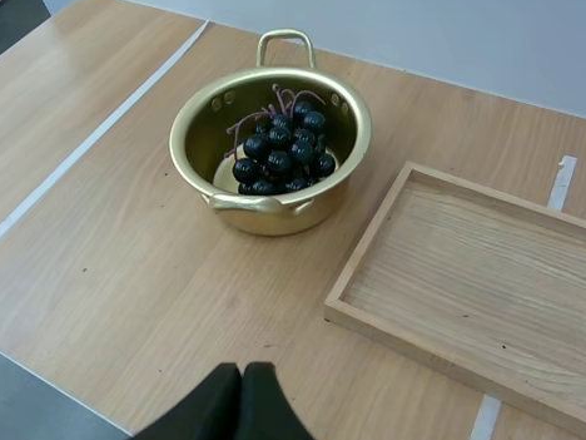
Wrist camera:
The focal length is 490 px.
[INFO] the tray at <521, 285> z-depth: 364mm.
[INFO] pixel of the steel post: Steel post not visible.
